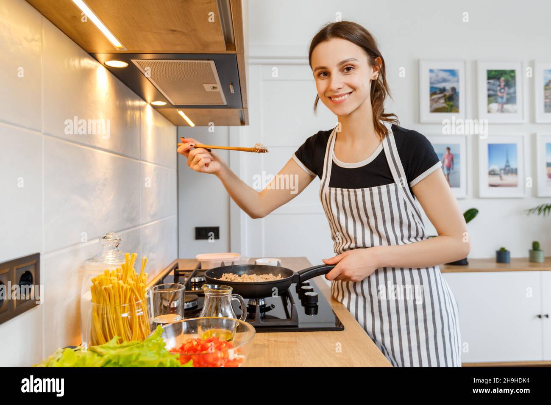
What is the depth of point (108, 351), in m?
0.48
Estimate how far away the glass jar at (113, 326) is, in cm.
71.9
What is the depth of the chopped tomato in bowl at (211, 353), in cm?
62.2
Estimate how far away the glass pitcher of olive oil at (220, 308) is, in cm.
85.1
